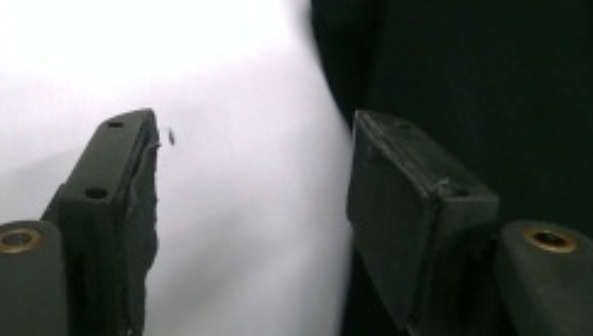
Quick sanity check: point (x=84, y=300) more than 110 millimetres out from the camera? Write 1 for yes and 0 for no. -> 0
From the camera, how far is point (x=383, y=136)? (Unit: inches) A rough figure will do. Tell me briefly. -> From the lens, point (x=383, y=136) is about 4 inches away.
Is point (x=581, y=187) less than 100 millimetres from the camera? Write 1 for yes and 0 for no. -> 0
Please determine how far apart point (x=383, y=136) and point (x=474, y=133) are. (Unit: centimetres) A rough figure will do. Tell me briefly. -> Going straight from point (x=383, y=136) to point (x=474, y=133) covers 8 centimetres.
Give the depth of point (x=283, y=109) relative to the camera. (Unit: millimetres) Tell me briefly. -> The distance from the camera to point (x=283, y=109) is 147 millimetres.
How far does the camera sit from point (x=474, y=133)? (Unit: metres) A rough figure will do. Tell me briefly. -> Point (x=474, y=133) has a depth from the camera of 0.17 metres.
